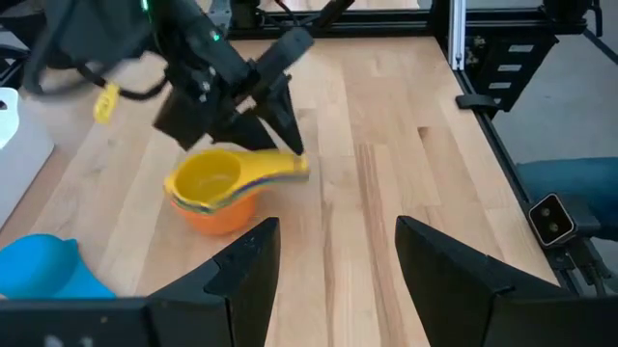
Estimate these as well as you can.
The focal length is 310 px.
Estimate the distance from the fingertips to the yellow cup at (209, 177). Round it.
Approx. 26 centimetres

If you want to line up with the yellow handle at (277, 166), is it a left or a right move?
Left

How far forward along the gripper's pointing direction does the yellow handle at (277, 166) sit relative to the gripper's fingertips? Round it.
Approx. 21 centimetres

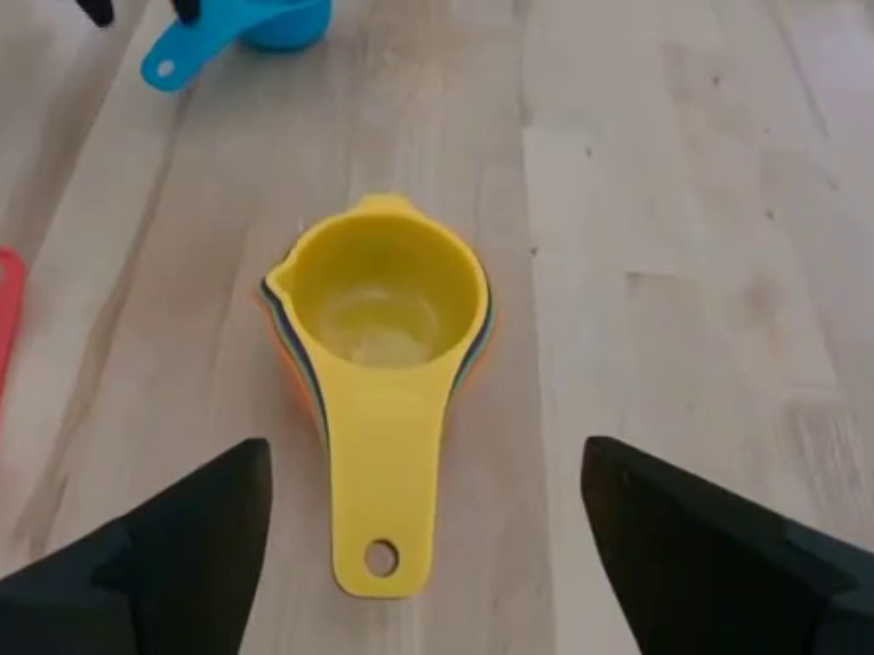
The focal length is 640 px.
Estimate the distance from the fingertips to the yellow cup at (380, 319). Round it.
Approx. 15 centimetres

